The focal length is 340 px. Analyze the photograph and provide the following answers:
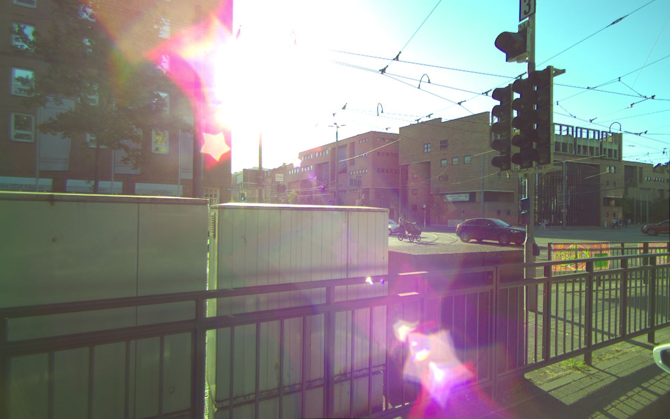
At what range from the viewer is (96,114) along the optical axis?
1316 cm

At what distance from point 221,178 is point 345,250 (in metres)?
16.8

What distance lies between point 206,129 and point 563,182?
66.0 m

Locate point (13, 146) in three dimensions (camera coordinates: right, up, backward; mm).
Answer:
(-20311, 3920, -21498)

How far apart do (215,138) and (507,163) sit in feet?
84.1

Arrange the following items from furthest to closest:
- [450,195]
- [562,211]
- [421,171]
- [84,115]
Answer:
[421,171]
[450,195]
[562,211]
[84,115]

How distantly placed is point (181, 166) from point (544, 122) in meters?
21.5

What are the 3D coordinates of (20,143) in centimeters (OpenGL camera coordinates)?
(-2001, 417, -2166)

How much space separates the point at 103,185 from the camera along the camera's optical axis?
23420 mm

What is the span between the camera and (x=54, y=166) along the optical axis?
61.7ft

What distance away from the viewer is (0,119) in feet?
69.7

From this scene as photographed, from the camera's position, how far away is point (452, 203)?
220 feet

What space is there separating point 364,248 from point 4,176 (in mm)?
22678

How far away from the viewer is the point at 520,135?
515 cm

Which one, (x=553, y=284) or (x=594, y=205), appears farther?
(x=594, y=205)

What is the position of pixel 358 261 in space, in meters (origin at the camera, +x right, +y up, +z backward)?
(0.70, -1.62, -11.62)

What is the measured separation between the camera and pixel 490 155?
5636 mm

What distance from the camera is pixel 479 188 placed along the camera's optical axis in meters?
56.1

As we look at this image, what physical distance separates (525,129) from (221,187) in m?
25.5

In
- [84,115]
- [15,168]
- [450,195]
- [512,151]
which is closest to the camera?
[512,151]

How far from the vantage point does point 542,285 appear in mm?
7766

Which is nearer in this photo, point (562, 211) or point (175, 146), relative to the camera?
point (175, 146)

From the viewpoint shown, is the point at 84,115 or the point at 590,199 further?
the point at 590,199
